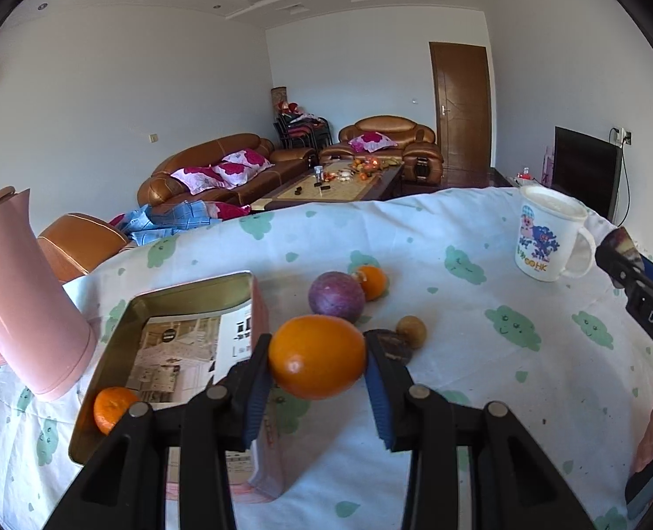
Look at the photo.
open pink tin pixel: (185,298)
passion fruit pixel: (336,297)
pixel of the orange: (317,357)
